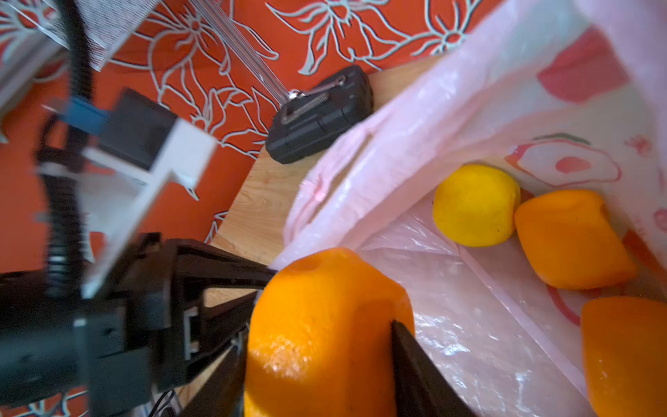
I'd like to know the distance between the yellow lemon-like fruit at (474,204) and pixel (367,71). 0.467 m
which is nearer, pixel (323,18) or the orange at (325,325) The orange at (325,325)
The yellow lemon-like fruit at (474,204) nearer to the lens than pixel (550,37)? No
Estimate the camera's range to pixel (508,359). 0.203 m
